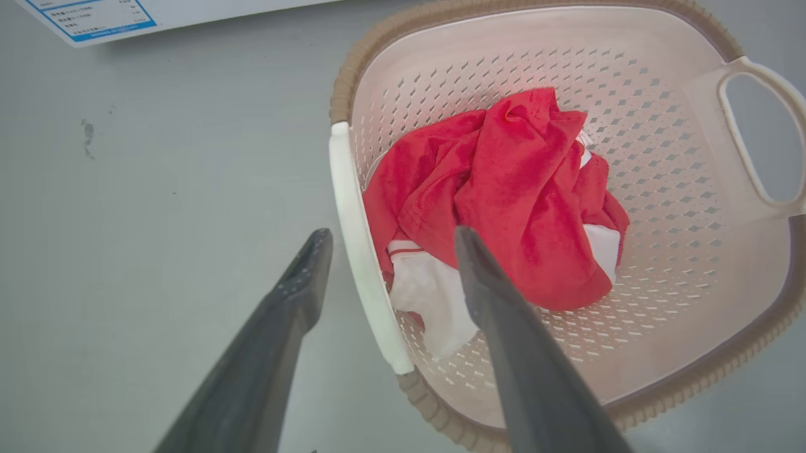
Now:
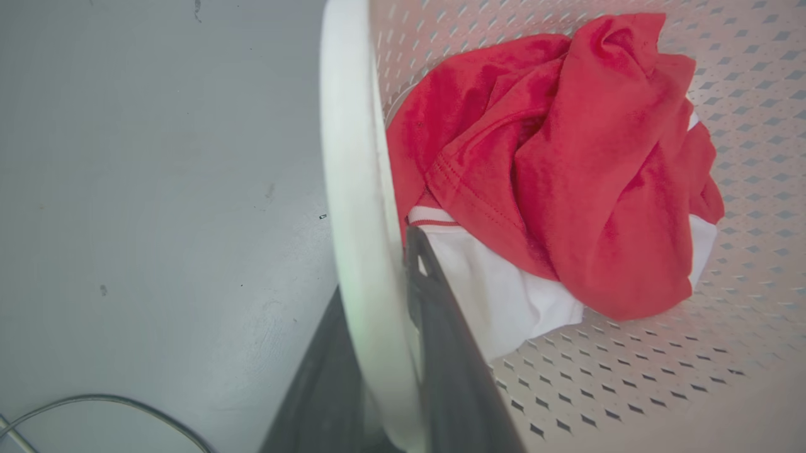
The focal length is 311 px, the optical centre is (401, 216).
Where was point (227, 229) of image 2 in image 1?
[256, 272]
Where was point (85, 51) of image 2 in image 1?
[142, 151]
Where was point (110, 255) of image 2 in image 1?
[170, 300]
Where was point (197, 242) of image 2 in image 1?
[235, 284]
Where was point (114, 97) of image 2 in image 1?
[167, 183]
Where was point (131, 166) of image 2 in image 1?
[183, 232]
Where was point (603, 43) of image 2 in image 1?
[507, 116]
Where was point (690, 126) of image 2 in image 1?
[583, 162]
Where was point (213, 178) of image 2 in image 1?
[244, 235]
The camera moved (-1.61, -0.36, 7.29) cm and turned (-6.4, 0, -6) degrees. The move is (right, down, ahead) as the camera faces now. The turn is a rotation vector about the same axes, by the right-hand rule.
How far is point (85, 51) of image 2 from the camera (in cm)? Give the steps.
In image 1: (142, 151)
Lens distortion: too large to triangulate
Estimated depth ≈ 19.7 cm
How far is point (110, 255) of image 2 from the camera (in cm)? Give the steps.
In image 1: (170, 300)
Lens distortion: too large to triangulate
Estimated depth ≈ 19.0 cm
